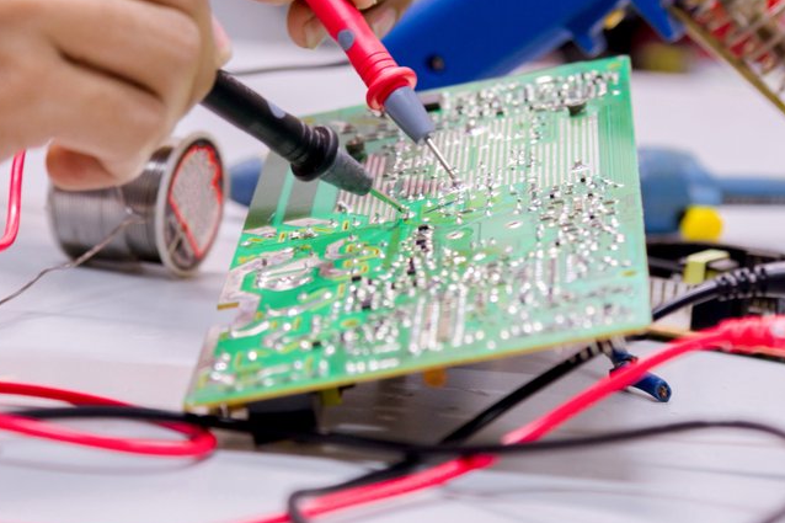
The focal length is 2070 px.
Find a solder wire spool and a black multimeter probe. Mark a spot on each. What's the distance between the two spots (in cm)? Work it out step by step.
Solder wire spool: pixel (148, 211), depth ≈ 69.9 cm
Black multimeter probe: pixel (290, 138), depth ≈ 62.8 cm
Difference in the image plane ≈ 5.8 cm
Depth difference = 69.9 - 62.8 = 7.1 cm
Total distance = √(difference in the image plane² + depth difference²) = √(5.8² + 7.1²) = 9.2 cm
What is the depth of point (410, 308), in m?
0.574
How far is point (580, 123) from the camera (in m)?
0.662
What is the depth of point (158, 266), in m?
0.720
